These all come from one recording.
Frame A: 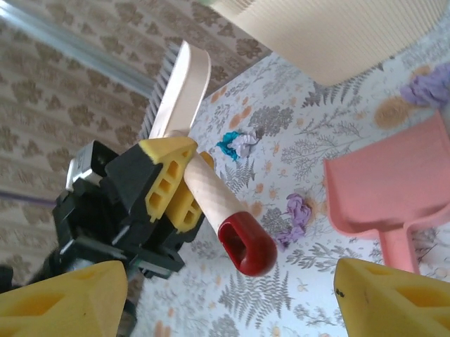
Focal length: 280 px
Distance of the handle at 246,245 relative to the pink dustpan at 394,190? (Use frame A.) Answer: Around 25.0 cm
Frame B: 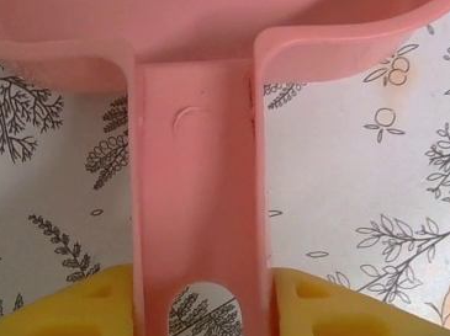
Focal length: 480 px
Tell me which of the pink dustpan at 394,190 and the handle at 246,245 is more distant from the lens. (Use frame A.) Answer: The pink dustpan
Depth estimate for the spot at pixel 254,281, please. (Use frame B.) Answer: Around 8.6 cm
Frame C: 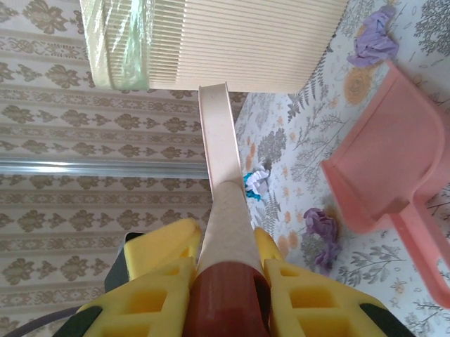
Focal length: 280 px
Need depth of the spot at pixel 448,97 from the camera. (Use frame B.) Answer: Around 14.3 cm
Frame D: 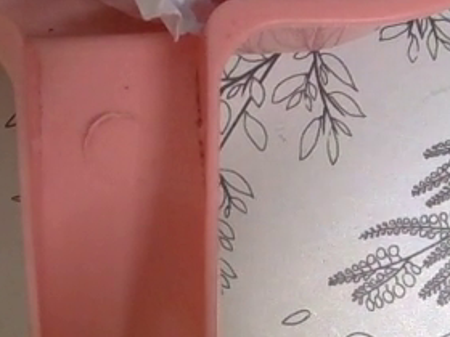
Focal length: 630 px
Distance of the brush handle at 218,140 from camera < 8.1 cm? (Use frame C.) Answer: No
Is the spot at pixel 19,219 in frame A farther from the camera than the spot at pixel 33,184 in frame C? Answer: No
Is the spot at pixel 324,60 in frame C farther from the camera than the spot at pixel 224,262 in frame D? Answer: Yes
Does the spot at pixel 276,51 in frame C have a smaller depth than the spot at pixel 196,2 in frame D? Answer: No
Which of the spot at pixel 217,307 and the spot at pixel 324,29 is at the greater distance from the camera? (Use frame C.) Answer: The spot at pixel 324,29
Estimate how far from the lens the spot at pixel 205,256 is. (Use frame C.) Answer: Around 9.1 cm
